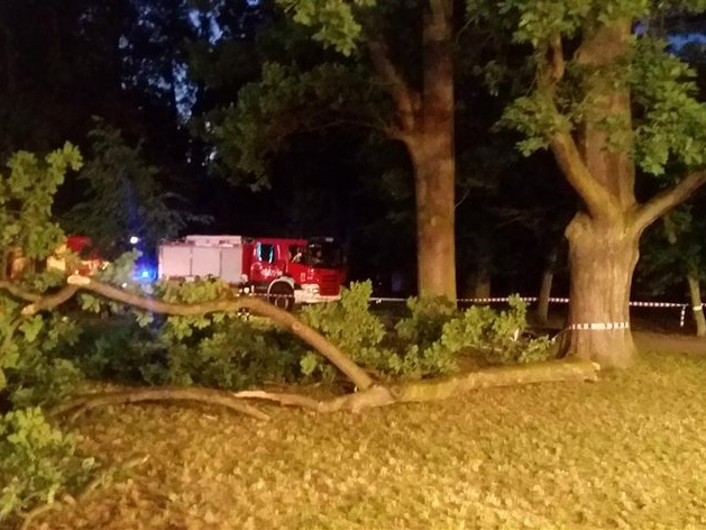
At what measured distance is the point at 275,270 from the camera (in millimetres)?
30879

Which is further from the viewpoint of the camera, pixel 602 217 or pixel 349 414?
pixel 602 217

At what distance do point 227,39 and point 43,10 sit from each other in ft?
57.0

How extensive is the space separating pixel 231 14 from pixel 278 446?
25.4 metres

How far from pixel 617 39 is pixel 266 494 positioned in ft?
28.8

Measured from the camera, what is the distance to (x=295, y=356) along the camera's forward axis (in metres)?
13.0

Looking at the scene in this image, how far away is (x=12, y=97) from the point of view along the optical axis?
33200 mm

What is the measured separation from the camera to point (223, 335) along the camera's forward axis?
13.0 metres

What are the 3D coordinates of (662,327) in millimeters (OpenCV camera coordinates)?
(7413, 1491, 27616)

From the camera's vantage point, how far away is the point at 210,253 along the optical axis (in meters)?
30.0

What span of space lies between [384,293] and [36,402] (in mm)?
28182

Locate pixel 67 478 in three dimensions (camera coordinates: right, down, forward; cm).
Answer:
(-195, 146, 777)

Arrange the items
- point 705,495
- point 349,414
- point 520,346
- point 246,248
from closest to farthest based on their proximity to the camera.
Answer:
point 705,495
point 349,414
point 520,346
point 246,248

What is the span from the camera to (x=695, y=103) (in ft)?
44.0

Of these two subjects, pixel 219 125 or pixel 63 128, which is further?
pixel 63 128

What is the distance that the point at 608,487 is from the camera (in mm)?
8990

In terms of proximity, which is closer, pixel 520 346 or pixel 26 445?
pixel 26 445

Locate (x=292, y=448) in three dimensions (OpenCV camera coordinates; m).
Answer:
(-0.53, 1.60, 9.96)

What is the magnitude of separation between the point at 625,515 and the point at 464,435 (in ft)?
9.13

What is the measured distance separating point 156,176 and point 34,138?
3.70 metres

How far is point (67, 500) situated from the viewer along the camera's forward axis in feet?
24.9

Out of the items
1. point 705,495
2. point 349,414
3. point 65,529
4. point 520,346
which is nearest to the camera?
point 65,529

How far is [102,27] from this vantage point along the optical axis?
36561mm
